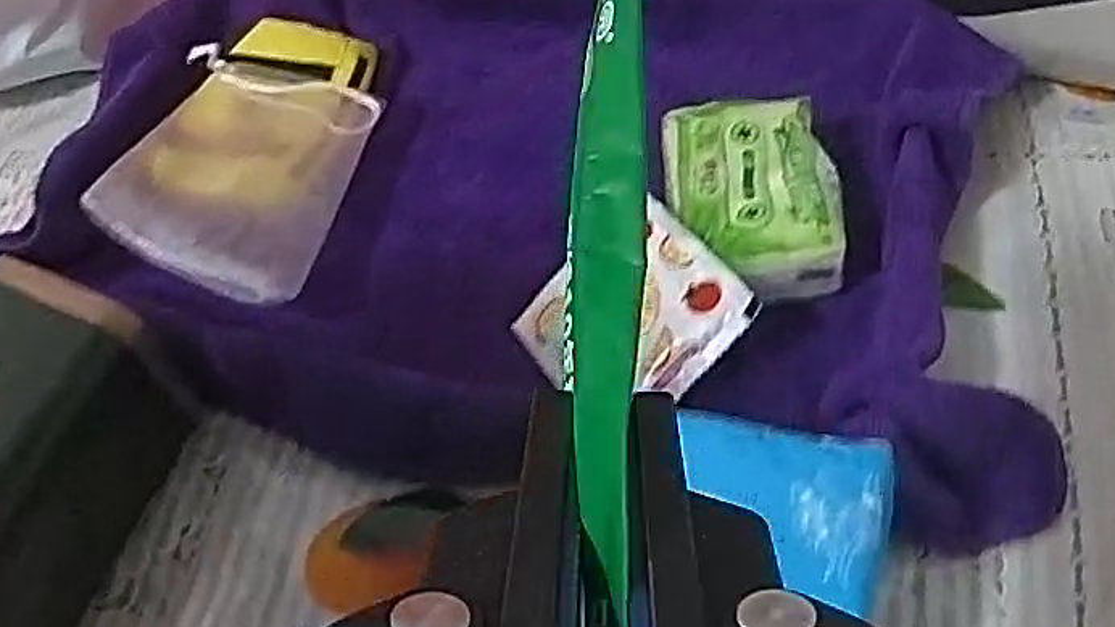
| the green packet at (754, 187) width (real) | 5.6 centimetres. |
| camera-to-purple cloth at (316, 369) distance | 28.8 centimetres. |
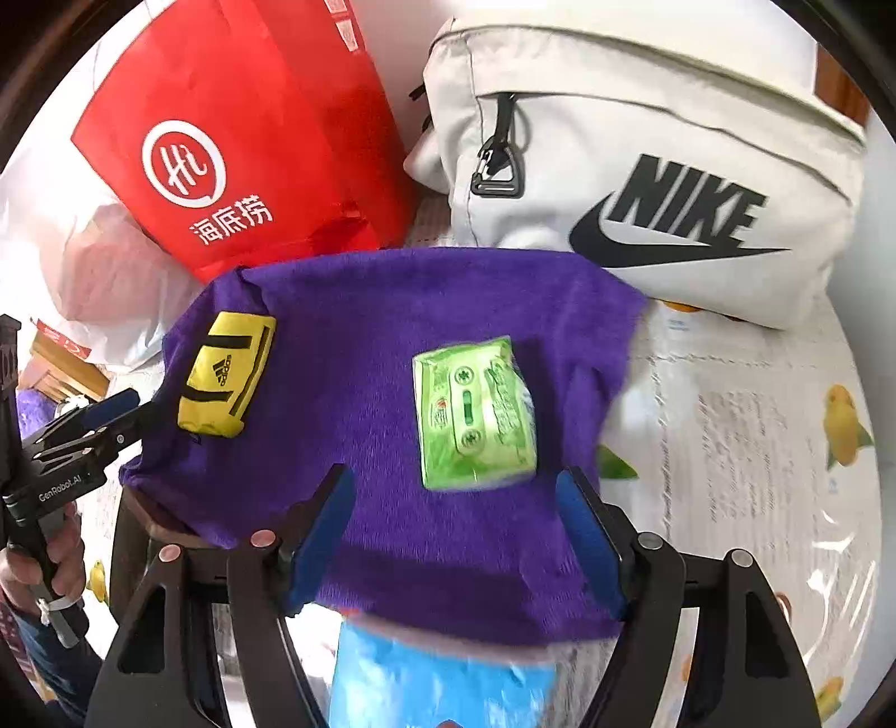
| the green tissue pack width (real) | 5.7 centimetres. |
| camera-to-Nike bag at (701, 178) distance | 12.1 centimetres. |
